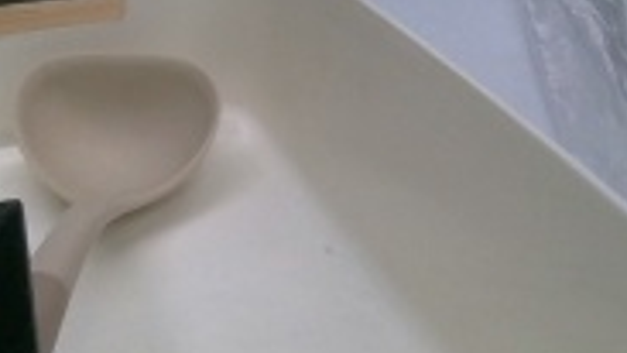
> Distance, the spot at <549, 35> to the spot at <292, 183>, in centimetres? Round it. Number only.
24
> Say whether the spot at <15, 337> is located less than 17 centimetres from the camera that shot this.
yes
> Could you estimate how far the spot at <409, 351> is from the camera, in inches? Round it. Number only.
10
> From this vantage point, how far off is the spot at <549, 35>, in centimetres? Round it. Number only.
49
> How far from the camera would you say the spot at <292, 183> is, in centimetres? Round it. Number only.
33
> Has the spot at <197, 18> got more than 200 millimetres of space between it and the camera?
yes
